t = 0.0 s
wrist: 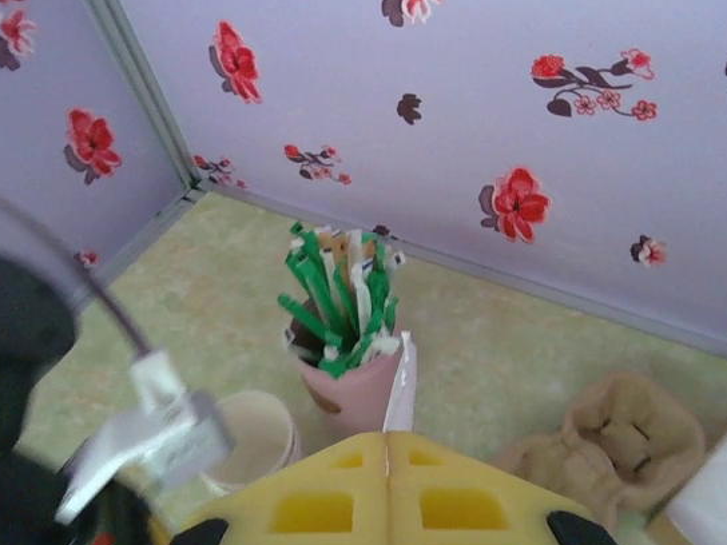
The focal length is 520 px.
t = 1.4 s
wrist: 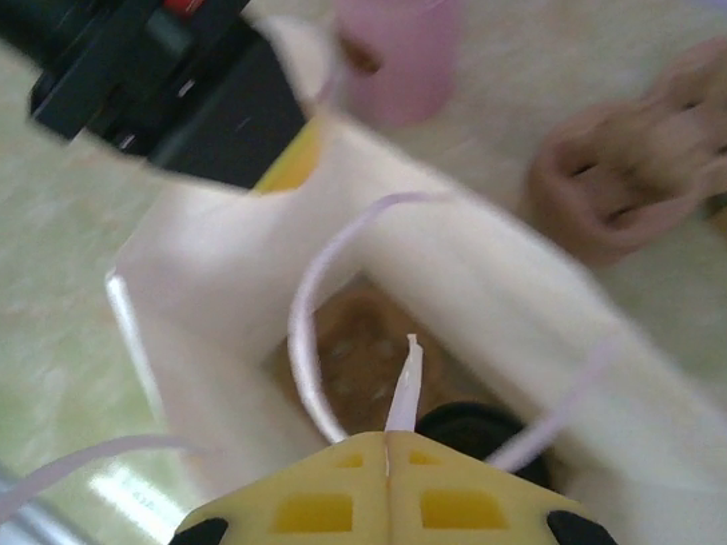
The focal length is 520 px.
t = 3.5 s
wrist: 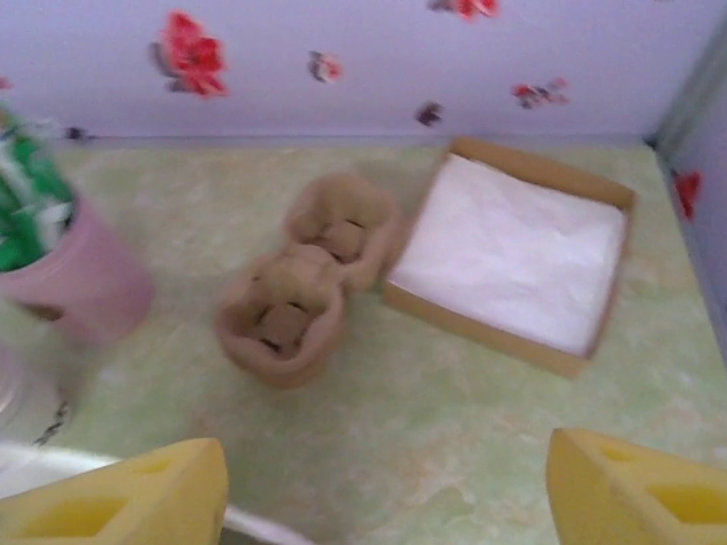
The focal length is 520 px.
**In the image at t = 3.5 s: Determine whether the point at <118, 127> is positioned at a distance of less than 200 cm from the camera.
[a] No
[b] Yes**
b

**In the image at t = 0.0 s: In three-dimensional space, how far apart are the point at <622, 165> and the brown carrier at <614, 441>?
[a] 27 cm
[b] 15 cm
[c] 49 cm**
a

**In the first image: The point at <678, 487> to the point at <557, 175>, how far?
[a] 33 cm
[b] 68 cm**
a

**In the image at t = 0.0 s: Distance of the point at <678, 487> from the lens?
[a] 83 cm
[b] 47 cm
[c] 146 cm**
b

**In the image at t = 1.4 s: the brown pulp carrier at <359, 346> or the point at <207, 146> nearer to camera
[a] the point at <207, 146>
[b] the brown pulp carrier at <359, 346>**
a

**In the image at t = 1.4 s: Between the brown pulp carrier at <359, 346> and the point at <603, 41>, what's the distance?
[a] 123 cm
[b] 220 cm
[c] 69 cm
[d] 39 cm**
d

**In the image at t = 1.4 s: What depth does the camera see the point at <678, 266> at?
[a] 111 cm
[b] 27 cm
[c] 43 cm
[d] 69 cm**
c

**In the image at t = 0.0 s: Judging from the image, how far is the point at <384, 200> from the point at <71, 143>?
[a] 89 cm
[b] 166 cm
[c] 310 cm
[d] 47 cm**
d

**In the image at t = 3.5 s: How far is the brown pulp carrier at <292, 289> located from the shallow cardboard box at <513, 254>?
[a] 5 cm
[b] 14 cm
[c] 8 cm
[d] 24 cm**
d

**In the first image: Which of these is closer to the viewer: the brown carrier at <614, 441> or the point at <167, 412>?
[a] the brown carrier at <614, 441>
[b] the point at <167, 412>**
b

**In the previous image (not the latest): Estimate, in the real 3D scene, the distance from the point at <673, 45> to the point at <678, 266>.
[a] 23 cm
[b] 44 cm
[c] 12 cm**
a

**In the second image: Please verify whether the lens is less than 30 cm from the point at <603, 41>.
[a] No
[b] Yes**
a

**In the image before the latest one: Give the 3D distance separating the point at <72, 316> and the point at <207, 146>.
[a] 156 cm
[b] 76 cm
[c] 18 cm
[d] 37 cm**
d

